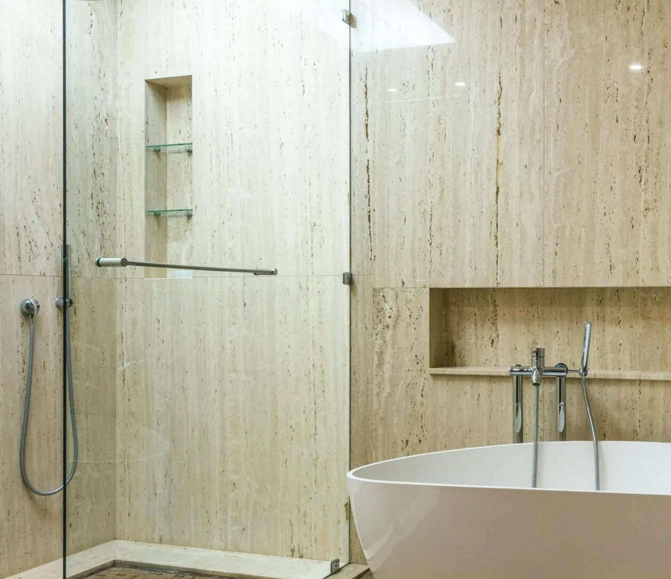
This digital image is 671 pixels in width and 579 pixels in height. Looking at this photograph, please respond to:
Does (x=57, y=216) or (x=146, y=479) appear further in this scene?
(x=57, y=216)

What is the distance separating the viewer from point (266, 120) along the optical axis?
10.3ft

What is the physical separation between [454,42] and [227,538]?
2.11 metres

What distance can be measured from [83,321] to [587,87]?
82.6 inches

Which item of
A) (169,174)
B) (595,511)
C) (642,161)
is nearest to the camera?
(595,511)

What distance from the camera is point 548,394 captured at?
134 inches

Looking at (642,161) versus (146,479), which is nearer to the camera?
(146,479)

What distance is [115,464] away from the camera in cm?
241

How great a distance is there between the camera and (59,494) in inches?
147

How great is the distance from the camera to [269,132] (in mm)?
3140

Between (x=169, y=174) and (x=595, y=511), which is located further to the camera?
(x=169, y=174)

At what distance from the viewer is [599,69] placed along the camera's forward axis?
131 inches

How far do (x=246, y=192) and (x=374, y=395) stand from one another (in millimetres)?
1156

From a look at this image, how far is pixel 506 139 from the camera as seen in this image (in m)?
3.48

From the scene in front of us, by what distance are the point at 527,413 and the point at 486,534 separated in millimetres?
1185

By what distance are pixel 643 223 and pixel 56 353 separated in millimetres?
2198

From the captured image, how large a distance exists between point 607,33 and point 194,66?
5.24 ft

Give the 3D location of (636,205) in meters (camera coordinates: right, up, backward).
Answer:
(1.13, 0.32, -3.28)

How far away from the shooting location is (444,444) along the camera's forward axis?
360 centimetres

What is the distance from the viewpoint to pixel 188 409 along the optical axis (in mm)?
2709

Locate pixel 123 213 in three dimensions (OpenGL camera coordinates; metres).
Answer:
(-0.57, 0.20, -2.42)

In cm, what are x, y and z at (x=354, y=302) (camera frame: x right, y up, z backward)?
(8, -6, -373)

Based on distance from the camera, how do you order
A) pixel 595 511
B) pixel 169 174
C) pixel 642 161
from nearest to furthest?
1. pixel 595 511
2. pixel 169 174
3. pixel 642 161
